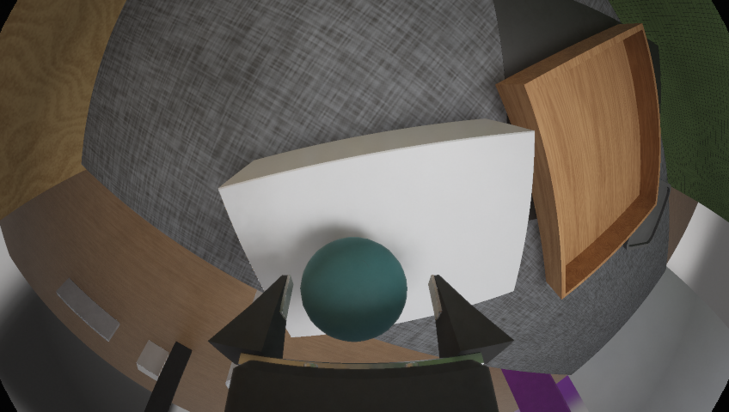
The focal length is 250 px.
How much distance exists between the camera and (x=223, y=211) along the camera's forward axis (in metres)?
0.208

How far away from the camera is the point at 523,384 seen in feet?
4.545

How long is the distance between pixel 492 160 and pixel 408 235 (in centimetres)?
6.8

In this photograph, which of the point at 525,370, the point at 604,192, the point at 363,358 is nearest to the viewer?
the point at 604,192

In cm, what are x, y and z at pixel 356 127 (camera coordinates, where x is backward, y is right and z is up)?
(-18.7, -0.6, 6.1)

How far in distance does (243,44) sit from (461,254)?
226 mm

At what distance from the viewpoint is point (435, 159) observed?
13.2 centimetres

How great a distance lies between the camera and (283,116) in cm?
17.9

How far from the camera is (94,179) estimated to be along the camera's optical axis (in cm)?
78.3

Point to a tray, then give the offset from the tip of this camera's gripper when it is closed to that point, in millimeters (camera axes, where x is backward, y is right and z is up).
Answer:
(590, 148), offset (-76, 261, 105)

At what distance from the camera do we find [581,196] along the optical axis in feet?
0.741

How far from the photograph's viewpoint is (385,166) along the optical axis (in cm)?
13.2

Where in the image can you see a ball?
[353, 289]

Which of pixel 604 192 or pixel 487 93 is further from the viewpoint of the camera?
pixel 604 192

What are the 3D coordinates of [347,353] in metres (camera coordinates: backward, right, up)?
(-1.357, -0.103, -0.904)

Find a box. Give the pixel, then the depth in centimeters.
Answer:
(396, 202), 14.1 centimeters

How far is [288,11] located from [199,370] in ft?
8.006

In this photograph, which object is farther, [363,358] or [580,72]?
[363,358]

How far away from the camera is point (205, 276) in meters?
1.057

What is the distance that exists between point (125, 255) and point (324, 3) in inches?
65.95
